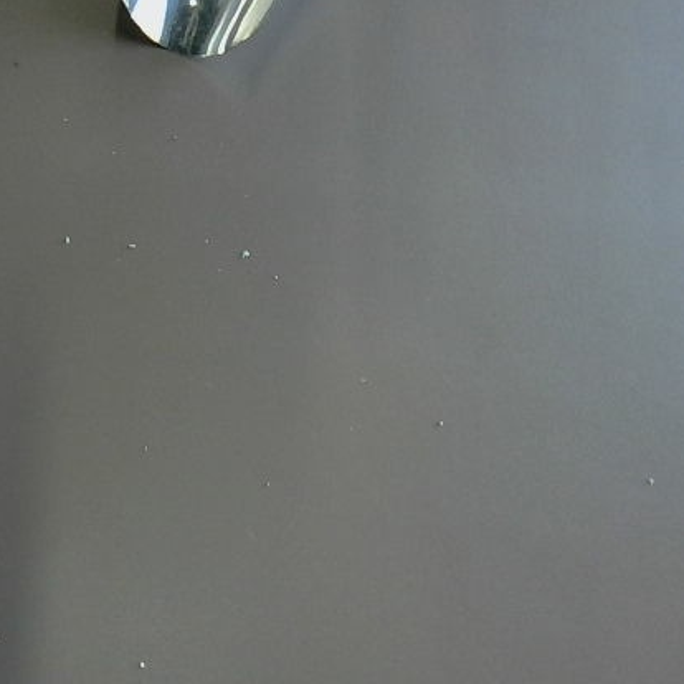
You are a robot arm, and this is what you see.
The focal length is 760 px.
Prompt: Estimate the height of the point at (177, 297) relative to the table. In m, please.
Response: Its height is 0.000 m.

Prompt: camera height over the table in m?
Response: It's 0.350 m up.

